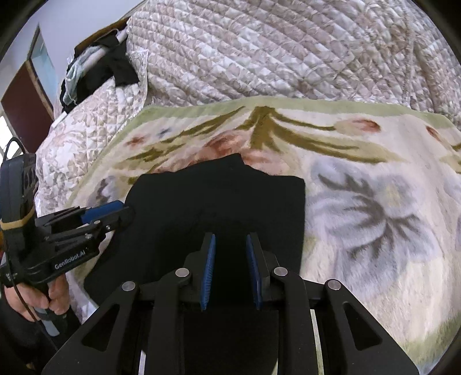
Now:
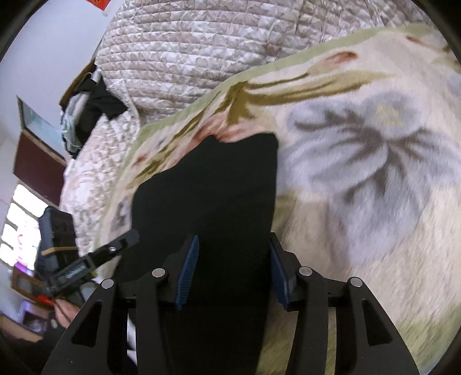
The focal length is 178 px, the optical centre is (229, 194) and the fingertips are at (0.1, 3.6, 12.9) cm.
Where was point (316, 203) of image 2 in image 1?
[329, 252]
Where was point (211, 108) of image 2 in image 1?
[234, 122]
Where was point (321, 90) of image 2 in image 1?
[344, 151]
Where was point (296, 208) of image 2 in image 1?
[314, 252]
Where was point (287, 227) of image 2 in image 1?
[305, 266]
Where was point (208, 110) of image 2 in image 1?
[229, 122]
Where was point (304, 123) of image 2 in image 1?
[327, 179]
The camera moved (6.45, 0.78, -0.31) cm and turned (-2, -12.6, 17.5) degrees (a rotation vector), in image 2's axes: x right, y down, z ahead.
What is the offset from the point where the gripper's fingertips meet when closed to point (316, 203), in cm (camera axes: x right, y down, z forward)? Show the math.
In image 1: (329, 252)
Lens distortion: too large to triangulate
Depth ≈ 11.3 cm
Right of the camera ≈ 6.1 cm
Down from the camera ≈ 0.7 cm
Offset = (right, down, depth) - fingertips = (6.1, 0.7, 11.3) - (0.1, 3.6, 12.9) = (6.0, -2.9, -1.6) cm
Between the fingers? no
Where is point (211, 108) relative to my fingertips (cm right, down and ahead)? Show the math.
In image 1: (234, 122)
Lens distortion: small
Without the rotation = (234, 122) rotated by (2, 12.6, -17.5) degrees = (250, 109)
Parallax in x = 250 - 211 = 39 px
Pixels from centre = 250 - 229 = 21 px
Depth = (focal length * move right - pixels from centre * move ahead) / parallax = (178 * 6.45 - 21 * (-0.31)) / 39 = (1148.1 - (-6.51)) / 39 = 1154.61 / 39 = 29.6 cm
Right of the camera ≈ -3.1 cm
Down from the camera ≈ -15.4 cm
Offset = (right, down, depth) - fingertips = (-3.1, -15.4, 29.6) - (0.1, 3.6, 12.9) = (-3.2, -19.0, 16.7) cm
Between the fingers? no
